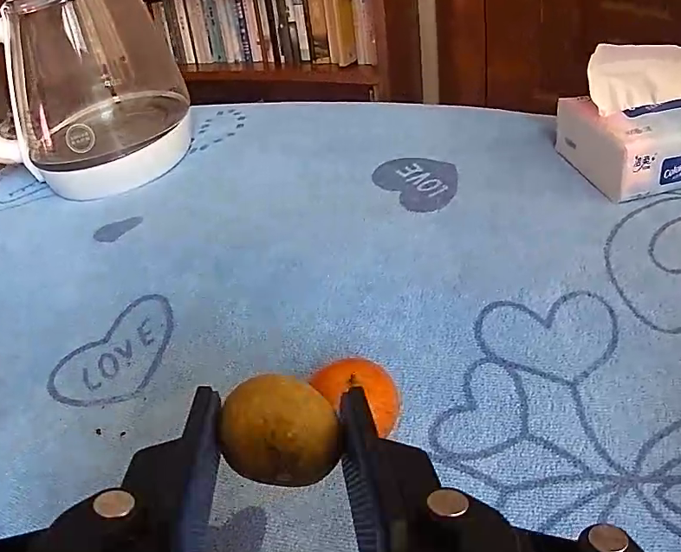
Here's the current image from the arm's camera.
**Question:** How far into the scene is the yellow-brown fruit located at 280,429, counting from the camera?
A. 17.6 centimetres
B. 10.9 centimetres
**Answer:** B.

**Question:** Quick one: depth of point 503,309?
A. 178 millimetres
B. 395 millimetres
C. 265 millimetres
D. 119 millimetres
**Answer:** C.

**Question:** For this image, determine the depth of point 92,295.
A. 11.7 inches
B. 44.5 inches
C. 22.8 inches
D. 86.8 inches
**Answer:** A.

